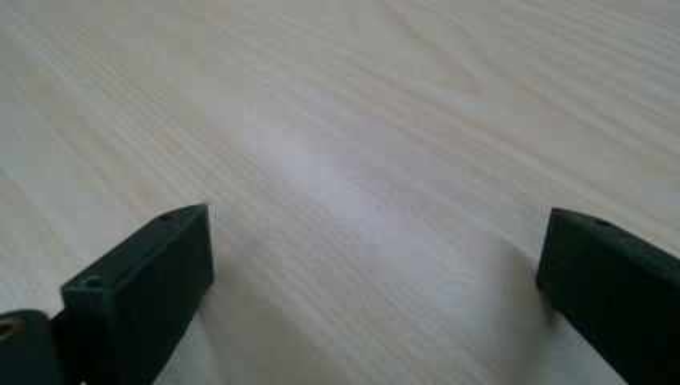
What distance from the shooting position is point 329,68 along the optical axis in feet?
0.448

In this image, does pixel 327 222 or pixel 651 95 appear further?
pixel 651 95

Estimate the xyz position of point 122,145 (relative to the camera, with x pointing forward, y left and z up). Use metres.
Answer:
(0.120, 0.075, 0.016)

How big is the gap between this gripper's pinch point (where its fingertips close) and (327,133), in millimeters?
31

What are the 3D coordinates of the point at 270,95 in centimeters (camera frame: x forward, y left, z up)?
(13.0, 2.6, 3.6)

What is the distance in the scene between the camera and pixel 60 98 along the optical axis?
0.131 m

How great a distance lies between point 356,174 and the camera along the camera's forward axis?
0.376ft

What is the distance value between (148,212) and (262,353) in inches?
2.22

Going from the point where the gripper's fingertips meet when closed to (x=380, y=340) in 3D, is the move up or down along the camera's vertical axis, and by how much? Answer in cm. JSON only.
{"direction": "down", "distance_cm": 3.3}

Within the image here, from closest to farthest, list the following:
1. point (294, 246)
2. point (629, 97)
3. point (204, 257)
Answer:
point (204, 257)
point (294, 246)
point (629, 97)

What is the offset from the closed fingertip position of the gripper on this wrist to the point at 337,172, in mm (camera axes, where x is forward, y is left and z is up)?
(3, 9, 13)

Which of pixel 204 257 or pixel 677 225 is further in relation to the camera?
pixel 677 225

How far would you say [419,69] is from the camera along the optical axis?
13.6 centimetres

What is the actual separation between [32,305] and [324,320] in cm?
8.1

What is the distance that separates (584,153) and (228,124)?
4.88 inches

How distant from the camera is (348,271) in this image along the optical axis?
0.100 m

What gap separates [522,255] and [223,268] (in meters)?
0.087

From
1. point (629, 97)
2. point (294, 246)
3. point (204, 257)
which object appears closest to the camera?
point (204, 257)

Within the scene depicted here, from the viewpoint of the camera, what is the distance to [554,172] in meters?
0.115

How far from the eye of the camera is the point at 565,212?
7.7cm

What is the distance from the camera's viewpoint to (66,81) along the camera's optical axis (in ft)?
0.442

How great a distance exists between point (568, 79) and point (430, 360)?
11.8 centimetres

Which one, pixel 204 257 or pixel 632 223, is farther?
pixel 632 223

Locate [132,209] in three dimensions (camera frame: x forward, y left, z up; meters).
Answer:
(0.109, 0.065, -0.005)

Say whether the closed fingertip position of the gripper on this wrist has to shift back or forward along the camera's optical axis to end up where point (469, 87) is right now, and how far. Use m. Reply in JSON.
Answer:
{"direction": "forward", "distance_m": 0.020}

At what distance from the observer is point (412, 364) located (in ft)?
0.291

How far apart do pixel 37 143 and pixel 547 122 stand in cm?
18.1
